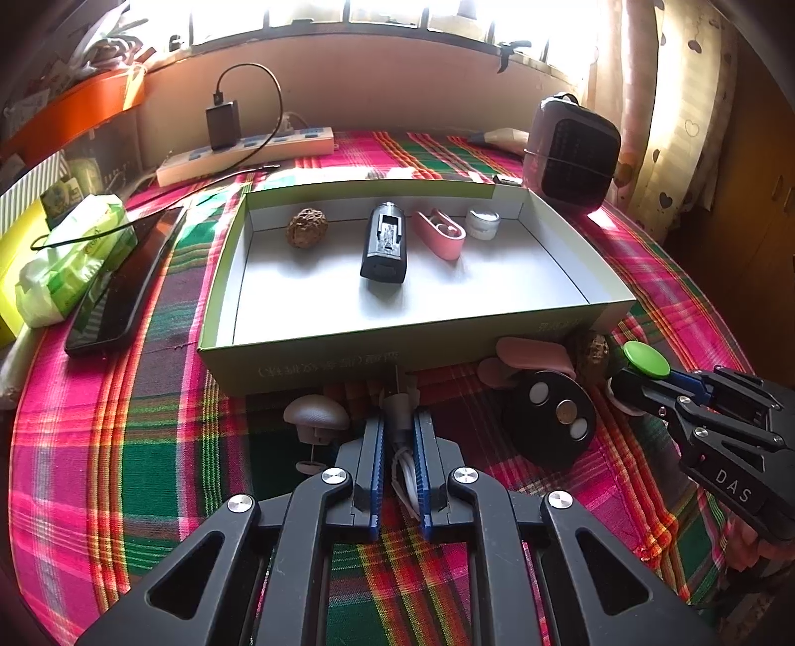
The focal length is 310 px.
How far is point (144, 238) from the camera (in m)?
0.191
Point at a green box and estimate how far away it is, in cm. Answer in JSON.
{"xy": [291, 317], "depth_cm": 16.1}
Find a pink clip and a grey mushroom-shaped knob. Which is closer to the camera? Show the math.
Pink clip: pixel (442, 236), depth: about 19.7 cm
Grey mushroom-shaped knob: pixel (318, 418), depth: about 10.6 cm
Compare the depths: 10.6 < 19.7
Closer: grey mushroom-shaped knob
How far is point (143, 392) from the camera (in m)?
0.122
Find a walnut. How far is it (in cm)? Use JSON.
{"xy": [307, 227], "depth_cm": 18.4}
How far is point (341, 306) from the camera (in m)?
0.169
